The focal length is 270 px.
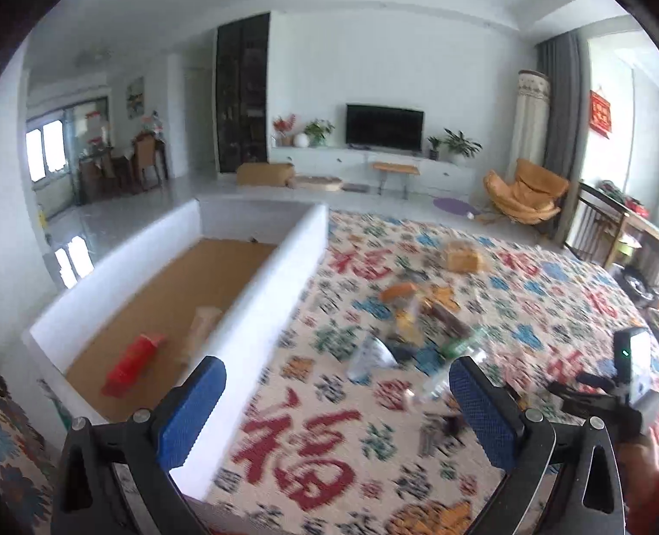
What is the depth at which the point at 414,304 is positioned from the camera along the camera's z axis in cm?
37.8

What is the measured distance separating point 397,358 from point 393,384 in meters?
0.035

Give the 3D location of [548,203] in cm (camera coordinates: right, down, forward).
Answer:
(165.5, -51.5, 145.7)

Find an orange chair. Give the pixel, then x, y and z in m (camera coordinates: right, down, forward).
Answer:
(526, 193), at (1.718, -0.684, 1.790)

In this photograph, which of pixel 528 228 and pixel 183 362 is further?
pixel 528 228

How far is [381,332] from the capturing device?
346mm

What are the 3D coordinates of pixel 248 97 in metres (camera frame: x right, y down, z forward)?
(-0.994, -2.094, 2.649)

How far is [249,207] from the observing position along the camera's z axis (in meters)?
0.516

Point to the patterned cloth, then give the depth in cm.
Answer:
(526,313), 37.3 cm

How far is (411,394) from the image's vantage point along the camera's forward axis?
0.264 m

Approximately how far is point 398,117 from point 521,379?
2916 millimetres

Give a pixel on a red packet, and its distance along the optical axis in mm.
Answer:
[133, 365], 244 mm

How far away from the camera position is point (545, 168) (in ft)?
6.220

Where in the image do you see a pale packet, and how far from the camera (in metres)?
[201,330], 0.314 metres

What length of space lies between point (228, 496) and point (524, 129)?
10.512 ft

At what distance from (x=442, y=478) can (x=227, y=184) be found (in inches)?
130.61

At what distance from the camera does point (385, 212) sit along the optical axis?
2184mm

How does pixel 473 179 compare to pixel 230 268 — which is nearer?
pixel 230 268

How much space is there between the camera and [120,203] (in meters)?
2.788

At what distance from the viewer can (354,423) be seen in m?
0.235

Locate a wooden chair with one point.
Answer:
[599,227]

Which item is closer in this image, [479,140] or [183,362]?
[183,362]
